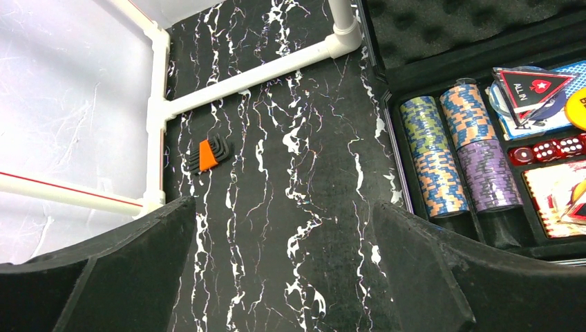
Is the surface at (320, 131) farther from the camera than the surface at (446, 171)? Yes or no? Yes.
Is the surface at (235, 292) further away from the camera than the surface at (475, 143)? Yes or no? Yes.
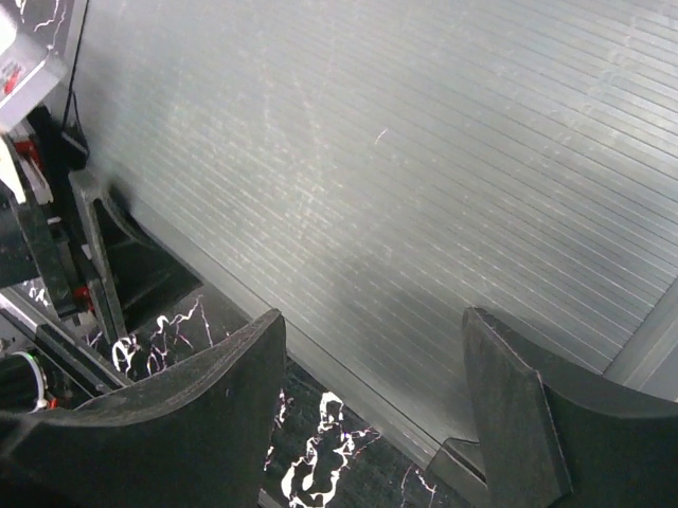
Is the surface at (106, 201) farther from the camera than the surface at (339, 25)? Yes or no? Yes.
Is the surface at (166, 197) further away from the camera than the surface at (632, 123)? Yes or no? Yes.
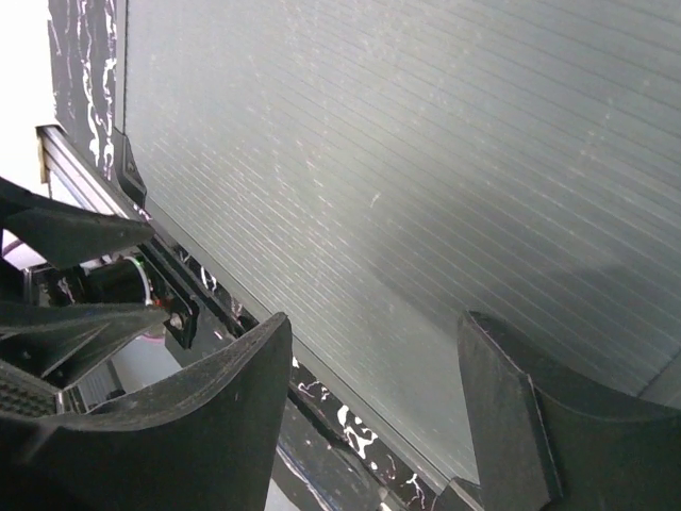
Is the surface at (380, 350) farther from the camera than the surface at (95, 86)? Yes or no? No.
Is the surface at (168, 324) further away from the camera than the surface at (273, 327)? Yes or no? Yes.
